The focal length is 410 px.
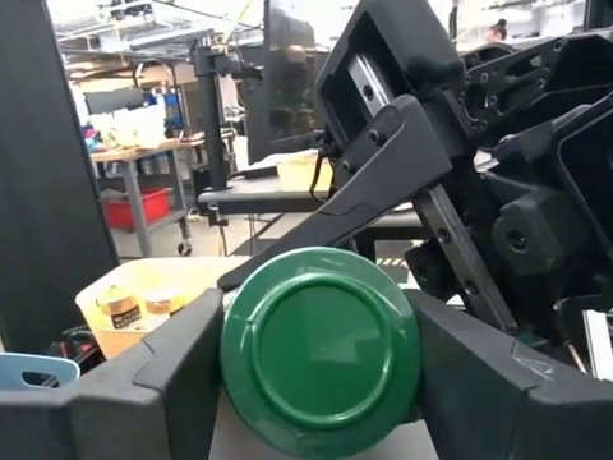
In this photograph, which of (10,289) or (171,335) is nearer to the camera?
(171,335)

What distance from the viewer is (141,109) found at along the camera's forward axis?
357.3cm

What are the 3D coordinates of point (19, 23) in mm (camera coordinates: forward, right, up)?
(1573, -1151, 828)

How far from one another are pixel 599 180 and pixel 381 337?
0.268ft

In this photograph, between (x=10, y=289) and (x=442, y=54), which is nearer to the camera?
(x=442, y=54)

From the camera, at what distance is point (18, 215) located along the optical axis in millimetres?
1589

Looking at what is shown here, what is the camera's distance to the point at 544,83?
17.8cm

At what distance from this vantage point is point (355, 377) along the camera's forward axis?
3.50 inches

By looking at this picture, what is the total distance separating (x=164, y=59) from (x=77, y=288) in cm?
369.8

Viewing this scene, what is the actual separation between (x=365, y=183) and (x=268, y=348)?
64 mm

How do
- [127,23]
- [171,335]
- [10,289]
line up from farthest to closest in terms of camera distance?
1. [127,23]
2. [10,289]
3. [171,335]

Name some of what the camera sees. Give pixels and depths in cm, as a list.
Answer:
- round green lid [319,335]: 9.0 cm

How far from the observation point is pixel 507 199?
0.461 feet

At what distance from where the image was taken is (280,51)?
3.804ft

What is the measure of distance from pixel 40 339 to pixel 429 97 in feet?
6.542

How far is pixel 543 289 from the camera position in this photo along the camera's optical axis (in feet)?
0.451

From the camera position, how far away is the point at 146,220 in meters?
3.471

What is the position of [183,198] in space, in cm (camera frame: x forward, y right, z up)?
(380.8, -116.0, 29.2)
